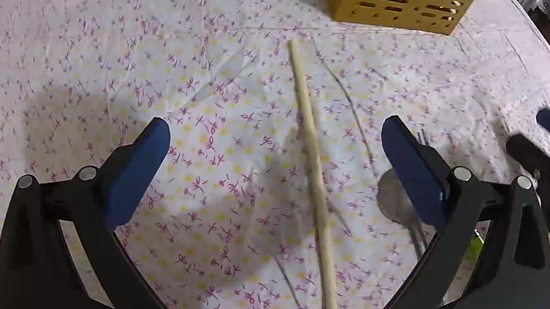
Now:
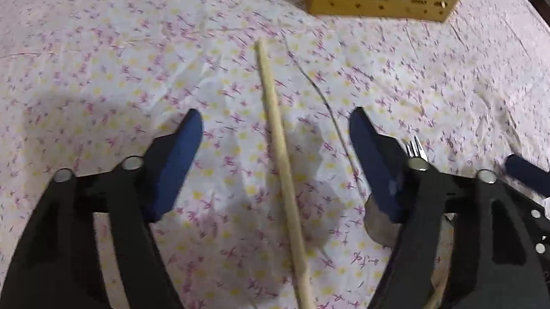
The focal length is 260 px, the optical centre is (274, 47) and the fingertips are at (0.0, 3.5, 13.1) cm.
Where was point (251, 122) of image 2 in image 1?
[285, 108]
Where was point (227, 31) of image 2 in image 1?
[263, 29]
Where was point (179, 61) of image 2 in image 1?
[223, 53]
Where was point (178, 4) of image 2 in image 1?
[218, 2]
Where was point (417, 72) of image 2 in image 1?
[424, 76]
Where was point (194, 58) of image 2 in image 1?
[235, 51]
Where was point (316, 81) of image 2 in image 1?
[340, 77]
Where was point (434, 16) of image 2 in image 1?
[441, 29]
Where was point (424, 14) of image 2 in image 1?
[432, 26]
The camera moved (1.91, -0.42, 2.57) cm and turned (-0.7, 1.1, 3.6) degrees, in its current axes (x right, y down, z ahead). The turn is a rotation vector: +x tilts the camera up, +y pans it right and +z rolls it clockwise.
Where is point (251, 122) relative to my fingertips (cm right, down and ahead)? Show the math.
Match in image 1: (285, 108)
Lens distortion: small
Corrected for the turn = (285, 108) rotated by (0.7, -1.1, -3.6) degrees = (284, 104)
Shift in x = 284 − 251 = 33 px
Pixels from centre = 284 − 274 = 10 px
Depth = (focal length × move right − pixels from centre × move ahead) / shift = (260 × 1.91 − 10 × 2.57) / 33 = (496.6 − 25.7) / 33 = 470.9 / 33 = 14.3 cm
Right of the camera = (x − centre x) × depth / focal length = (251 − 274) × 14.3 / 260 = -1.3 cm
Down from the camera = (y − centre y) × depth / focal length = (122 − 47) × 14.3 / 260 = 4.1 cm
Offset = (right, down, depth) − fingertips = (-1.3, 4.1, 14.3) − (0.0, 3.5, 13.1) = (-1.3, 0.6, 1.2) cm
Would closing now pinch that exact spot? maybe
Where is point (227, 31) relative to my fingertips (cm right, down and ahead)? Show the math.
Match in image 1: (263, 29)
Lens distortion: small
Corrected for the turn = (263, 29) rotated by (0.7, -1.1, -3.6) degrees = (257, 27)
Shift in x = 257 − 227 = 30 px
Pixels from centre = 257 − 274 = -17 px
Depth = (focal length × move right − pixels from centre × move ahead) / shift = (260 × 1.91 − (-17) × 2.57) / 30 = (496.6 − (-43.69)) / 30 = 540.29 / 30 = 18.0 cm
Right of the camera = (x − centre x) × depth / focal length = (227 − 274) × 18.0 / 260 = -3.3 cm
Down from the camera = (y − centre y) × depth / focal length = (31 − 47) × 18.0 / 260 = -1.1 cm
Offset = (right, down, depth) − fingertips = (-3.3, -1.1, 18.0) − (0.0, 3.5, 13.1) = (-3.3, -4.6, 4.9) cm
Would closing now pinch that exact spot? no
